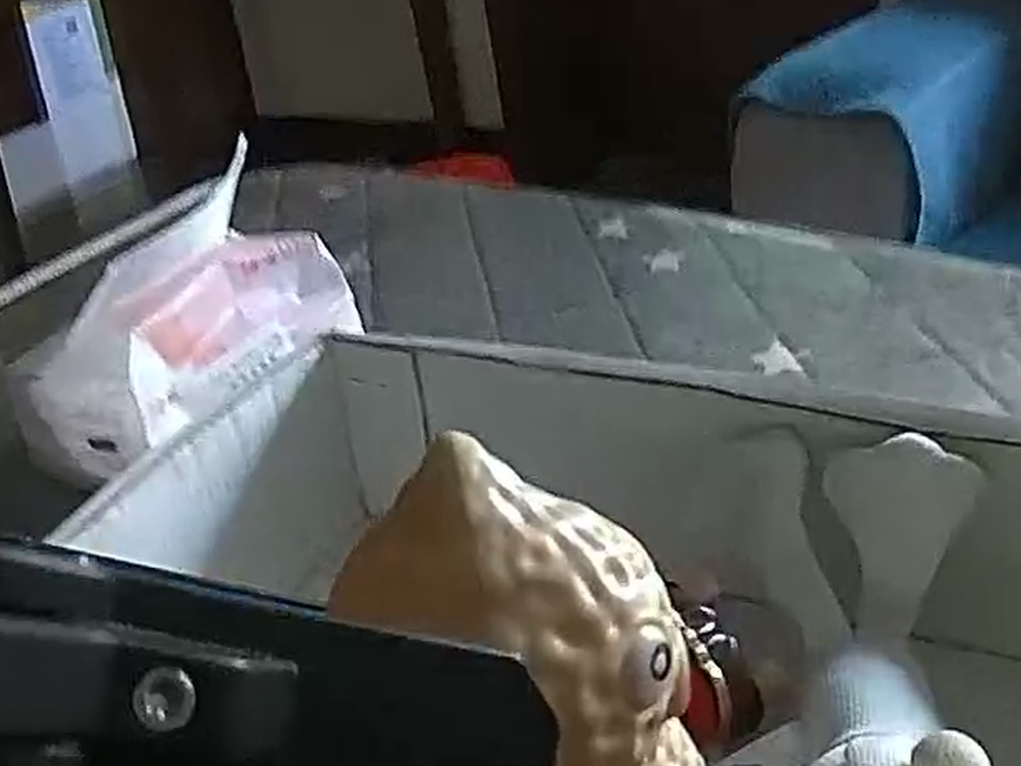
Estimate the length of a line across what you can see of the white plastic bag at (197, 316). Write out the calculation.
True span ≈ 14.2 cm
Edge pixels: (29, 451), (305, 231)
Span in pixels = √((305 - 29)² + (451 - 231)²) = 353 px
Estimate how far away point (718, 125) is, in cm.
239.7
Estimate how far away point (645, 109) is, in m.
2.507
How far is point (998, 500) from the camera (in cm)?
29.7
